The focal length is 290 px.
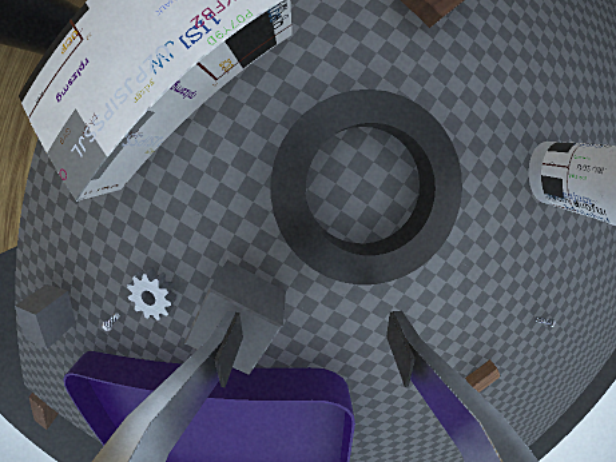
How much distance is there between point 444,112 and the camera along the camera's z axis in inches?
6.55

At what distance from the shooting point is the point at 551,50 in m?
0.149

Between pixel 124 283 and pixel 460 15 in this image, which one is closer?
pixel 460 15

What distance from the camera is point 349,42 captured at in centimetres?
15.4

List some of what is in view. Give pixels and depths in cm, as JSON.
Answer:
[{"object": "tray", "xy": [233, 431], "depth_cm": 23.3}, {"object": "bolt", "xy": [110, 322], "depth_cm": 19.3}, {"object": "gear", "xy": [147, 298], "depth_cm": 18.8}, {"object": "bottle", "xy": [597, 182], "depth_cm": 10.9}, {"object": "block", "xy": [483, 375], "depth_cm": 21.3}, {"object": "box", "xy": [143, 71], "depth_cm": 10.9}]

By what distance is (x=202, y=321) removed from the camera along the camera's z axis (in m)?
0.149

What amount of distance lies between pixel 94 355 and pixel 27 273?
0.110 m

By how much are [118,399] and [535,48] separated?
52.0 centimetres

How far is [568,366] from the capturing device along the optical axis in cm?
24.3

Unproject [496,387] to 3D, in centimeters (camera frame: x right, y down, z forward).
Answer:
(21.0, 17.4, 23.7)

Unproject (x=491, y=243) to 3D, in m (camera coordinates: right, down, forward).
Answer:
(0.142, 0.009, 0.191)

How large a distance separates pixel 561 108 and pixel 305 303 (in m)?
0.275

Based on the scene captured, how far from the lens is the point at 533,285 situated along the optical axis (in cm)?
20.4

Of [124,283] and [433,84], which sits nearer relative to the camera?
[433,84]

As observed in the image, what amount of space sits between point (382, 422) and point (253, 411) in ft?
0.428

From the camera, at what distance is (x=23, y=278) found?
0.188 metres

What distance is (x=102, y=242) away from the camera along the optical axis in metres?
0.182
